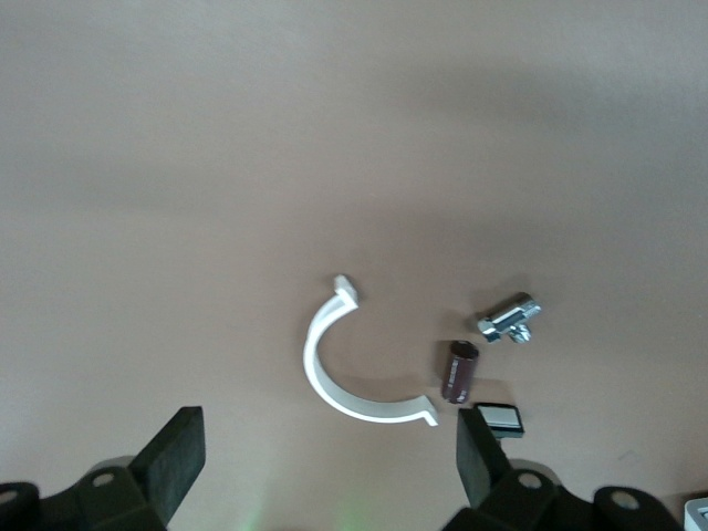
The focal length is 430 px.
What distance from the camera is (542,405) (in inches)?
18.68

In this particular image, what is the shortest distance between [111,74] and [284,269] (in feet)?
0.688

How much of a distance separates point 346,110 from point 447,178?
101mm

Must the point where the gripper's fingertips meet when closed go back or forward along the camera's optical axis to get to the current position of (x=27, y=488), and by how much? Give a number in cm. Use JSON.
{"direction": "back", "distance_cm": 6.4}

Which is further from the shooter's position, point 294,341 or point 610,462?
point 610,462

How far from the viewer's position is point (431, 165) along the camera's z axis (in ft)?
1.172

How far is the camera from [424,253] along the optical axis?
0.395 m

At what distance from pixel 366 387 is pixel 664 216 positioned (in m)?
0.328

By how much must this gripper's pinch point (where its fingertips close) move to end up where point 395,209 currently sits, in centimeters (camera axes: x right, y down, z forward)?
(4.4, -11.5, 21.1)

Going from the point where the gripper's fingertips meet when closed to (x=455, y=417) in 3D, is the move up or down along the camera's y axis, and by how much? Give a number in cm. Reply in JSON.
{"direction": "down", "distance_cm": 10.5}

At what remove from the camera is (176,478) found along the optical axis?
0.129 metres

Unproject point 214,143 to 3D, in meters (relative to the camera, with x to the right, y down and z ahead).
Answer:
(-0.119, -0.105, 0.354)

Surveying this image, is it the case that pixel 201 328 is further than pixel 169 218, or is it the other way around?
pixel 201 328

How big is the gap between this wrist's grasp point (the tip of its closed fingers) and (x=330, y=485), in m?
0.439

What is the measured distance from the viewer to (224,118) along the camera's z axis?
0.345 meters

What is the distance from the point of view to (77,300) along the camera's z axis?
16.93 inches

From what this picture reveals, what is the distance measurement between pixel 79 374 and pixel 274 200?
0.314 meters

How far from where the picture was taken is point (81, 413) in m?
0.503

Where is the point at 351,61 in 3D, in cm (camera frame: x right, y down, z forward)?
(-0.5, -15.8, 32.3)

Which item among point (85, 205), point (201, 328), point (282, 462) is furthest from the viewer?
point (282, 462)

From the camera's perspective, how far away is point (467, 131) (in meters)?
0.344

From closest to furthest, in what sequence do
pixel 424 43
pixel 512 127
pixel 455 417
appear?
pixel 424 43 → pixel 512 127 → pixel 455 417

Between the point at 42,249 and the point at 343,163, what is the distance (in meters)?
0.300

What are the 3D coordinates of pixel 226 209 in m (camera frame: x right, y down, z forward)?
(-0.117, -0.054, 0.380)

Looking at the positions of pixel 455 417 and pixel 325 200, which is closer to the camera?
pixel 325 200

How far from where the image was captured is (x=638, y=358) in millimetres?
442

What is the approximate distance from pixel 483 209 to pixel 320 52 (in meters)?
0.185
